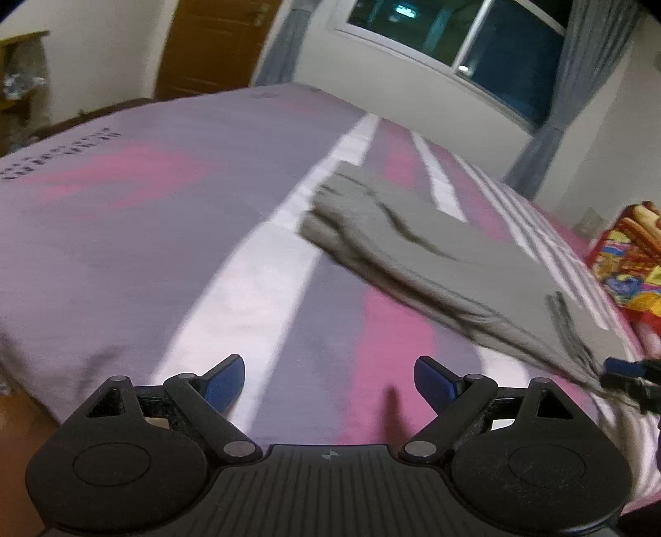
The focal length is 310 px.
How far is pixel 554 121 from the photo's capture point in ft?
4.90

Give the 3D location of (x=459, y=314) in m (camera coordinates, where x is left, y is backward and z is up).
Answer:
(-0.096, -0.220, -0.019)

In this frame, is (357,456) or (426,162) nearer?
(357,456)

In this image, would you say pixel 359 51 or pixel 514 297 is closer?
pixel 514 297

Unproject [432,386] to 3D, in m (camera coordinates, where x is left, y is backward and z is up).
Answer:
(-0.041, -0.117, -0.039)

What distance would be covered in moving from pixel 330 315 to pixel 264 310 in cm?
4.0

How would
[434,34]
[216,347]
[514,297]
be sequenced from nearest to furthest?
[216,347] < [514,297] < [434,34]

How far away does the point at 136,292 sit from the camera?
14.4cm

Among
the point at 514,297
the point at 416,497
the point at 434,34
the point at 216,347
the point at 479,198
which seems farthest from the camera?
the point at 434,34

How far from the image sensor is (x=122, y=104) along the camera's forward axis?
1.47 meters

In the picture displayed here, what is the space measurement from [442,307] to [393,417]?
0.342 ft

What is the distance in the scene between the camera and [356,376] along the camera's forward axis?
15.8 centimetres

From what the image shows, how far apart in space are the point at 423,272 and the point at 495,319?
0.07 m

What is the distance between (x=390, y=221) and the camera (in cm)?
27.4

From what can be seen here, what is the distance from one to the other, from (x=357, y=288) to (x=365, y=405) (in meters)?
0.09

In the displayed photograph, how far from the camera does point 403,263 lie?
0.23 m

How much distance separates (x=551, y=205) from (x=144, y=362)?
255.9 cm

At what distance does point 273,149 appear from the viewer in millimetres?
337

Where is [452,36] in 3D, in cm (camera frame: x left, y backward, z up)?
(-77.7, -139.2, 163.3)

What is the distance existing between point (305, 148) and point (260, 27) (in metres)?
1.74

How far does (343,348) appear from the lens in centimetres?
16.9

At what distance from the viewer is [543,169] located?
1.68 meters

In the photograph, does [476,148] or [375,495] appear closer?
[375,495]
